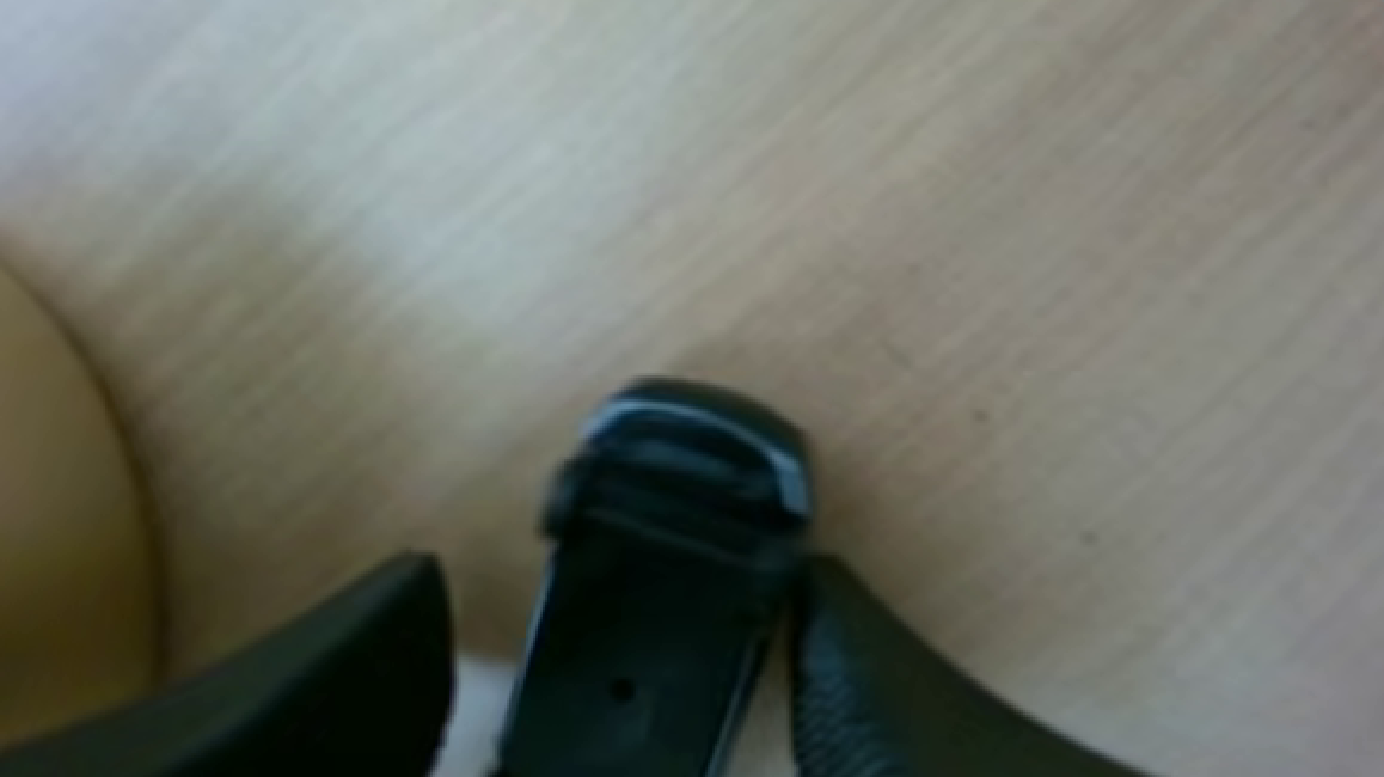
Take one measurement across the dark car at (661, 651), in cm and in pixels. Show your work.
Actual size: about 2.6 cm
Edges: (539, 605), (751, 685)
Size in pixels = sqrt((751 - 539)^2 + (685 - 605)^2) = 227 px
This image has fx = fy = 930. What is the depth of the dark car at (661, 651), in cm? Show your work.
Depth = focal length * actual size / size in pixels = 930 * 2.6 / 227 = 10.7 cm
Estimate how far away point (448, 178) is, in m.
0.13
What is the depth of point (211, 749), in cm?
6.6
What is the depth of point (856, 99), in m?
0.12
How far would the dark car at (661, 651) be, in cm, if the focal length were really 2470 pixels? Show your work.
Depth = focal length * actual size / size in pixels = 2470 * 2.6 / 227 = 28.3 cm
